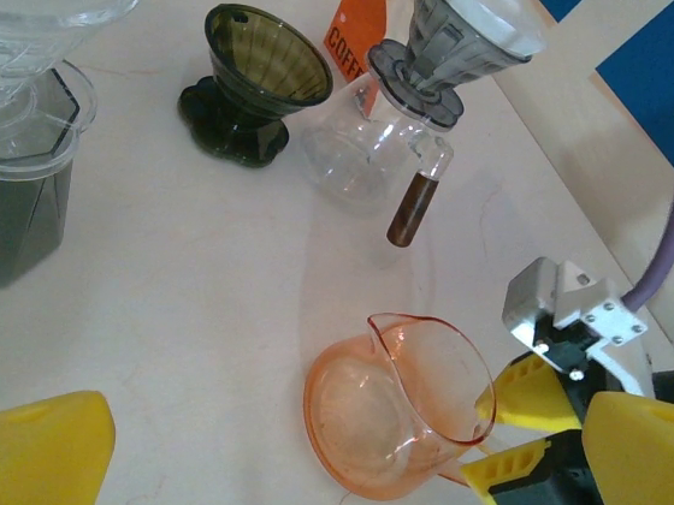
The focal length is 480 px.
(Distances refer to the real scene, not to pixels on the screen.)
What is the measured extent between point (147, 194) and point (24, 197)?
0.127m

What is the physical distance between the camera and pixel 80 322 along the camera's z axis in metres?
0.260

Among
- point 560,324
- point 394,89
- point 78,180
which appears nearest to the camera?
point 560,324

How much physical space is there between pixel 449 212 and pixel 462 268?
0.074 meters

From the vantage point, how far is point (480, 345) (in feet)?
1.414

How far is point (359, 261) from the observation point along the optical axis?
405 mm

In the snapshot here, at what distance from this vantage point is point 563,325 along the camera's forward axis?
19.5cm

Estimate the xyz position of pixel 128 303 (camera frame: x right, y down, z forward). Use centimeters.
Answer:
(-12.3, 3.0, 28.1)

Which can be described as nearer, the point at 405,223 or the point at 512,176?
the point at 405,223

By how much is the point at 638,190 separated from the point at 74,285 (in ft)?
2.556

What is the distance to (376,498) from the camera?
0.292 metres

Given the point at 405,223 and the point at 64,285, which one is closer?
the point at 64,285

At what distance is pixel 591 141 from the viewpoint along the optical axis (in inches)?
30.44

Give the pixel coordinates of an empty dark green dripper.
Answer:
[253, 71]

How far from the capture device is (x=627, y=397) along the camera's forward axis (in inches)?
3.38

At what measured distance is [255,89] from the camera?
12.82 inches

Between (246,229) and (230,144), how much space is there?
0.074 metres

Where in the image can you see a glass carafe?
(359, 149)

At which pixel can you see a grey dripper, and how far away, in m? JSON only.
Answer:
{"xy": [461, 27], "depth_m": 0.301}

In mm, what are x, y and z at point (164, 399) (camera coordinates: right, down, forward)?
(-95, 81, 263)

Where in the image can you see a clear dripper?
[28,24]
